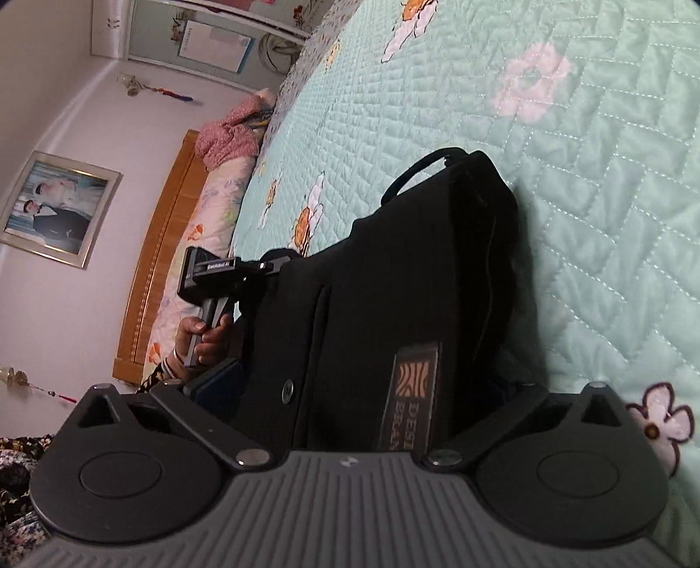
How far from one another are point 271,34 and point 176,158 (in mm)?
1251

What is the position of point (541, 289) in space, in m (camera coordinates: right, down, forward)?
(0.079, 0.000, 0.122)

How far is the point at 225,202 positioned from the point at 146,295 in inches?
32.42

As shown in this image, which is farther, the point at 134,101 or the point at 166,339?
the point at 134,101

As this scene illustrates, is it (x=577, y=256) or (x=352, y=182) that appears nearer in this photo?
(x=577, y=256)

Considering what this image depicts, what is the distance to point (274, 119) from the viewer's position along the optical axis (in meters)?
1.382

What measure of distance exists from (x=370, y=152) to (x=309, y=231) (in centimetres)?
14.6

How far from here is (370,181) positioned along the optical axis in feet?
0.941

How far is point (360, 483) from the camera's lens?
0.052m

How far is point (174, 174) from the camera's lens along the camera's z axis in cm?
187.5

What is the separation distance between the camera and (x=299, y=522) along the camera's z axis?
1.65 inches

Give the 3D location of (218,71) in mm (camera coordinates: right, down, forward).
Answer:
(-1229, -1970, 2296)

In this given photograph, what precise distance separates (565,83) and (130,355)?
2.078 meters

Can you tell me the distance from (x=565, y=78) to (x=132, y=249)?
2.295 meters

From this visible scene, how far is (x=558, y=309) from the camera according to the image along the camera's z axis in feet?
0.367

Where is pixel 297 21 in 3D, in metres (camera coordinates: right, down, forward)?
(-0.430, -2.031, 1.835)

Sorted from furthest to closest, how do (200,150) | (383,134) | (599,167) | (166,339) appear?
(200,150), (166,339), (383,134), (599,167)

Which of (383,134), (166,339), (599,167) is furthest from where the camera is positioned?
(166,339)

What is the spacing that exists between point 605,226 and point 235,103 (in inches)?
122.60

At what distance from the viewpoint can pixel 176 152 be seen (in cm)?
208.7

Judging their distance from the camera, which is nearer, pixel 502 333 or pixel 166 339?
pixel 502 333

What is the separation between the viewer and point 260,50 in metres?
2.103

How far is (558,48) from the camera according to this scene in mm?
116
